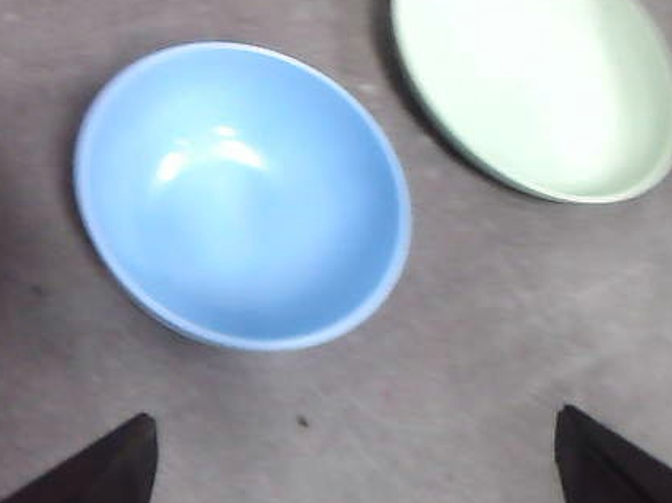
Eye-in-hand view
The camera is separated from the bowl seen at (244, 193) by 34.2 centimeters.
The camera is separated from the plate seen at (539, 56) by 46.3 centimeters.
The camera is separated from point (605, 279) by 41.9 centimeters.
